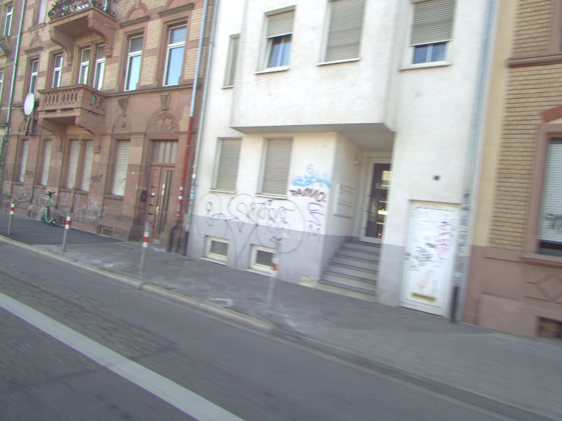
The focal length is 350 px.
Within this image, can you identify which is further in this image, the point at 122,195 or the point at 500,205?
the point at 122,195

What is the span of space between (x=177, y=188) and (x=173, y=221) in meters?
0.96

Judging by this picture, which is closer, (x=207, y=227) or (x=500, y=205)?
(x=500, y=205)

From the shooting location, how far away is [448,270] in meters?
6.47

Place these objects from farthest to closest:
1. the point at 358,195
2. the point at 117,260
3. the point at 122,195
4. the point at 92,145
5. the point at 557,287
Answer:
the point at 92,145
the point at 122,195
the point at 358,195
the point at 117,260
the point at 557,287

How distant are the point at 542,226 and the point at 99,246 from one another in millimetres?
10611

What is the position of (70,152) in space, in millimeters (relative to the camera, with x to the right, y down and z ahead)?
(-8534, -2272, 14478)

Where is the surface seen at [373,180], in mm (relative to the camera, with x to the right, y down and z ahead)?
(2773, -857, 10264)

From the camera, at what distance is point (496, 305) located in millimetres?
5805

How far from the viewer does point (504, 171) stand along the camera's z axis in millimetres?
5973

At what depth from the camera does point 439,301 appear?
6.48m

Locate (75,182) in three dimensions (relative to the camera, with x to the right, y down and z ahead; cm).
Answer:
(-791, -104, 1376)

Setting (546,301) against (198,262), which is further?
(198,262)

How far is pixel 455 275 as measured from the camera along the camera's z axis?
6221mm

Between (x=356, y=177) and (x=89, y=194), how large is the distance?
991cm

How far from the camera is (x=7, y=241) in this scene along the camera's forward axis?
948 centimetres

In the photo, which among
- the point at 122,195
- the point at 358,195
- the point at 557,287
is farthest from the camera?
the point at 122,195

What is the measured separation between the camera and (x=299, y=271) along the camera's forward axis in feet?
26.3

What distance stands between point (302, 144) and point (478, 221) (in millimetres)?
4122

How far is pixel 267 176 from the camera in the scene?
892cm

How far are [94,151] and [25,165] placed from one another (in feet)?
20.2

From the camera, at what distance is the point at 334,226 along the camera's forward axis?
8.14 metres

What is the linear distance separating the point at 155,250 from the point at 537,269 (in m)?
9.35
